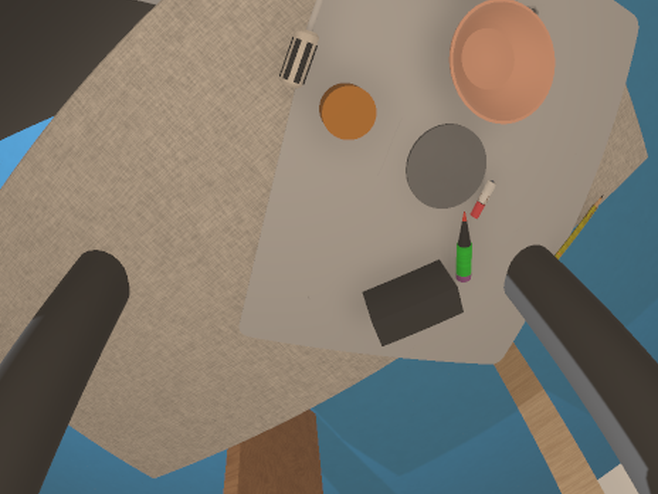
Query: Is 90 cm more than the distance from the fingertips to the bowl at x=502, y=61? Write 1 for yes and 0 for no.
Result: 1
Query: In end-effector terms, how much left/right and up/down until the tool tip points at the block at x=413, y=303? Tell me briefly.
Result: Shift 13.1 cm right and 20.4 cm down.
Query: The battery at x=482, y=199 within 20 cm of the fingers' ends? Write 1 for yes and 0 for no.
Result: 0
Query: My fingers vs the cylinder at x=348, y=111: how far apart, left to right? Tell me briefly.
Result: 5.3 cm right, more or less.
Query: Estimate the distance from the camera to the block at x=413, y=303. Tell me briefly.
Result: Somewhere near 40.8 cm.
Query: How far must the fingertips go to be at the screwdriver at x=304, y=43? Tell me briefly.
Result: 29.8 cm away.
